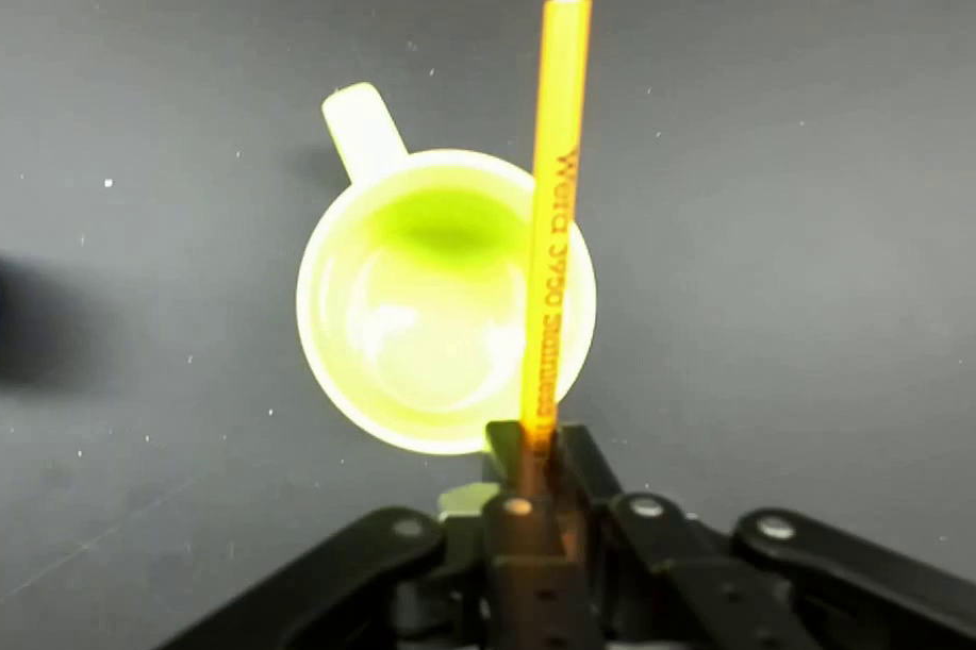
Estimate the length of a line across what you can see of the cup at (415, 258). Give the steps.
True span ≈ 8.5 cm
Endpoints: (398, 446), (425, 152)
Apparent span = √((425 - 398)² + (446 - 152)²) = 295 px
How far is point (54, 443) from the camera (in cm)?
32.6
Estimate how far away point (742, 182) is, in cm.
31.7
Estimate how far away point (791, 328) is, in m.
0.318
